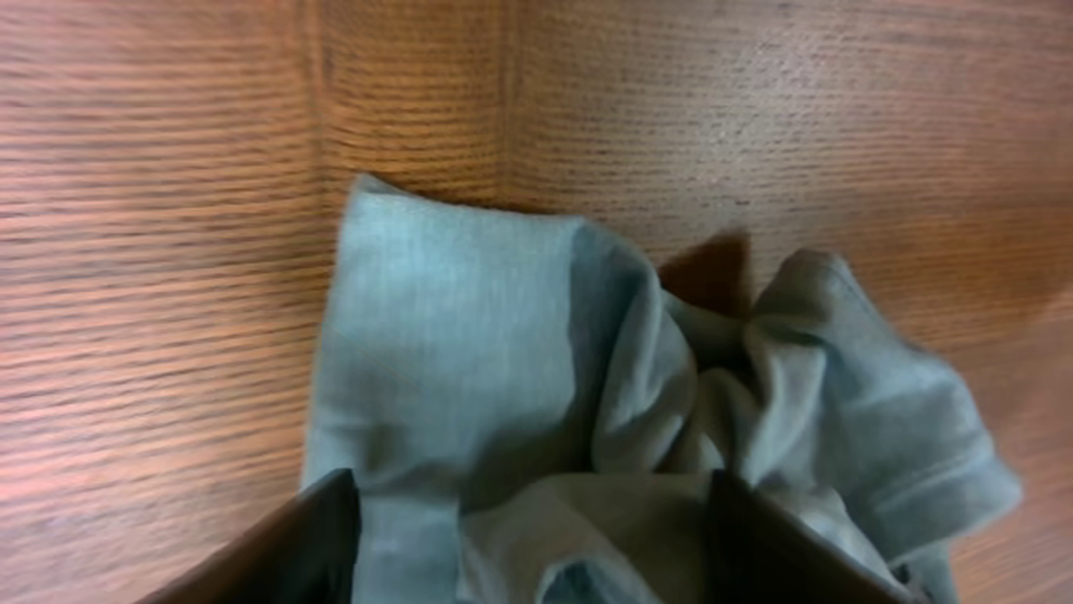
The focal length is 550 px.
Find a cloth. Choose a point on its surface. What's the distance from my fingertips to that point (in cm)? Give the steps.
Where the fingertips would meet: at (531, 496), depth ~ 9.5 cm
Cloth: at (539, 396), depth ~ 12.2 cm
Forward = object depth - fingertip depth = 12.2 - 9.5 = 2.7 cm
Right of the fingertips ~ 0.1 cm
Down from the fingertips ~ -1.3 cm
Distance = sqrt(forward**2 + right**2 + down**2) = sqrt(2.7**2 + 0.1**2 + (-1.3)**2) = 3.0 cm
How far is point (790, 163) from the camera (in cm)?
14.5
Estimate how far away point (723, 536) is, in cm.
8.2
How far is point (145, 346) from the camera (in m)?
0.104
